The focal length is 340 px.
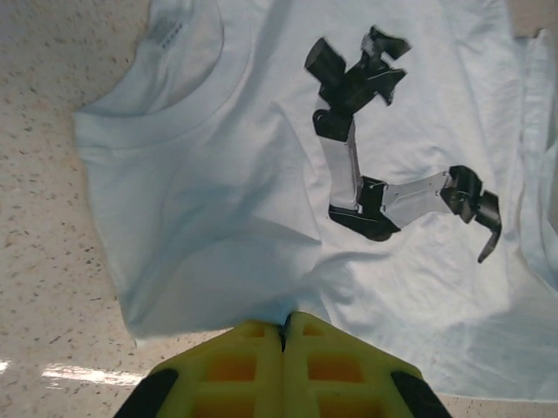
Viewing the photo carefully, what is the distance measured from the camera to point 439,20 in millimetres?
381

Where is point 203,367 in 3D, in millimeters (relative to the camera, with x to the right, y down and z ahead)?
(-15, 31, 65)

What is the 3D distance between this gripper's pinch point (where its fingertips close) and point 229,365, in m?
0.02

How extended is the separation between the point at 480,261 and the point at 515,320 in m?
0.11

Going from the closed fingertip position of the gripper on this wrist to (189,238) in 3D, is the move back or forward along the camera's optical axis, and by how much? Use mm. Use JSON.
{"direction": "forward", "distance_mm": 170}

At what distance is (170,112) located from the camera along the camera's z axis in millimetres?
257

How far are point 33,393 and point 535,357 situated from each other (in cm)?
57.7

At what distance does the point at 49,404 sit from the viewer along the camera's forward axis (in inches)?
8.86

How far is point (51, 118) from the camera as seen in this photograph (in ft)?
0.74

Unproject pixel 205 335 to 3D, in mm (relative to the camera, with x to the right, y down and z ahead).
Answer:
(-58, 101, 268)

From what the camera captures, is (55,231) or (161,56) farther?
(161,56)

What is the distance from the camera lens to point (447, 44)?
38.7 cm

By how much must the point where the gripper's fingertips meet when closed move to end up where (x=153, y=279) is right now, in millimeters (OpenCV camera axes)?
(-94, 18, 156)

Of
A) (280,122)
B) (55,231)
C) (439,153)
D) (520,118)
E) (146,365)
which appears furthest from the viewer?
(520,118)

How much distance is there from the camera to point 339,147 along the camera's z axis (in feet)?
1.06

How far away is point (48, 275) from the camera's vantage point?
0.23 metres

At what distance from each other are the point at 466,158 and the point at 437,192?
6.5 cm

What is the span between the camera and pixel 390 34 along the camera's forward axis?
1.148ft

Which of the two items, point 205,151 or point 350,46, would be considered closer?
point 205,151

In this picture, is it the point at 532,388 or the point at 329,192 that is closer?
the point at 329,192

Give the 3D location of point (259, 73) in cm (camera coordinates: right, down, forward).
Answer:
(-1.7, -11.5, 28.8)

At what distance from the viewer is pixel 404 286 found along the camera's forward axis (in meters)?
0.36

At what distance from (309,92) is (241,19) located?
0.276 feet

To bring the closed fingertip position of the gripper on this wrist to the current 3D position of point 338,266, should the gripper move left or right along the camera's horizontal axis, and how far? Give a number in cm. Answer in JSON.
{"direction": "right", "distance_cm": 5.5}

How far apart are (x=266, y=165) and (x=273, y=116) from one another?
0.142ft

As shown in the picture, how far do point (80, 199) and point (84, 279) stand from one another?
0.06m

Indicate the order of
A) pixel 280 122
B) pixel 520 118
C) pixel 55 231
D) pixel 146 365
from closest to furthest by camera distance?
pixel 55 231
pixel 146 365
pixel 280 122
pixel 520 118
